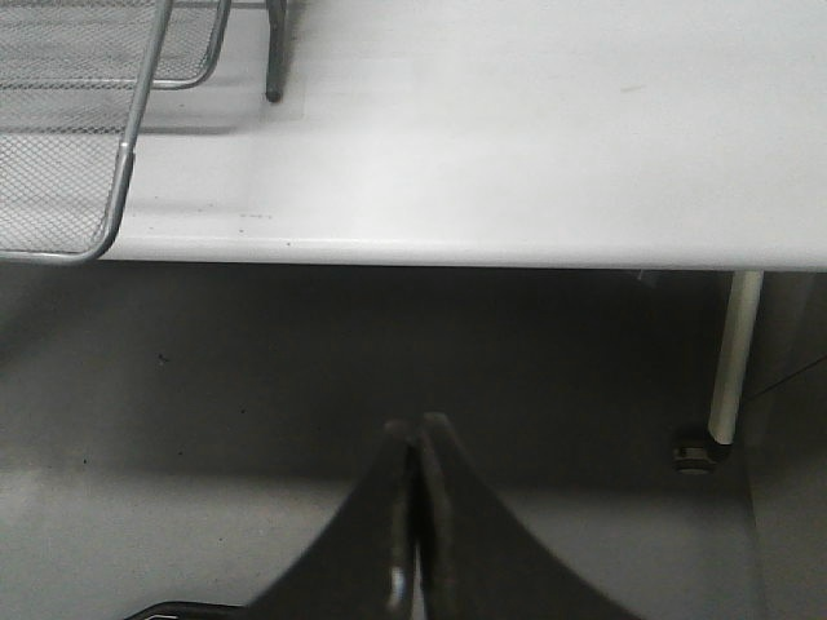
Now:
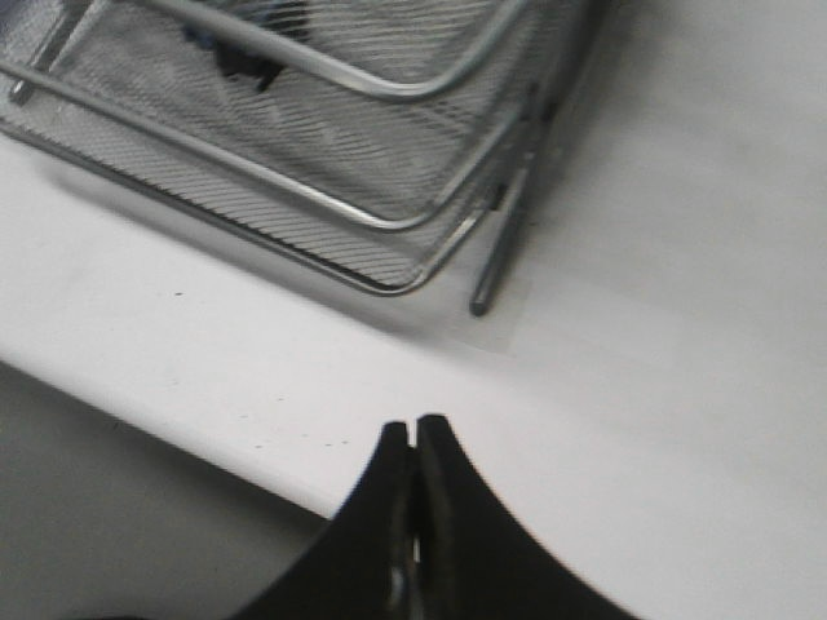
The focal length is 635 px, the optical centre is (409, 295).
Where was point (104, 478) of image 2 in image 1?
[89, 514]
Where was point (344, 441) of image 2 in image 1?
[206, 206]
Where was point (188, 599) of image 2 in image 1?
[203, 581]
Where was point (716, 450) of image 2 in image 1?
[454, 124]
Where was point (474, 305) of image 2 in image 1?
[268, 94]
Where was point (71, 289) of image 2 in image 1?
out of view
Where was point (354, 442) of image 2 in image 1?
[214, 205]
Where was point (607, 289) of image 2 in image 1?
[358, 59]
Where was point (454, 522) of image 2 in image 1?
on the gripper
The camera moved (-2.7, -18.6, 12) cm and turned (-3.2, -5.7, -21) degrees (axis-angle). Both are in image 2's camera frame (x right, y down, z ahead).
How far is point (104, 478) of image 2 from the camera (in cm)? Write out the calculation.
Match in image 1: (89, 514)
Lens distortion: small
With the camera's turn undone = (89, 514) rotated by (3.2, 5.7, 21) degrees = (120, 357)
Parallax in y = 357 − 478 = -121 px
Pixels from centre = 357 − 295 = 62 px
Depth = (focal length × move down − pixels from centre × move ahead) ÷ parallax = (635 × (-18.6) − 62 × 12) ÷ (-121) = (-11811 − 744) ÷ (-121) = -12555 ÷ (-121) = 103.8 cm
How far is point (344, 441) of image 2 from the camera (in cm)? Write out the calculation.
Match in image 1: (206, 206)
Lens distortion: small
With the camera's turn undone = (206, 206) rotated by (3.2, 5.7, 21) degrees = (321, 118)
Parallax in y = 118 − 441 = -323 px
Pixels from centre = 118 − 295 = -177 px
Depth = (focal length × move down − pixels from centre × move ahead) ÷ parallax = (635 × (-18.6) − (-177) × 12) ÷ (-323) = (-11811 − (-2124)) ÷ (-323) = -9687 ÷ (-323) = 30.0 cm
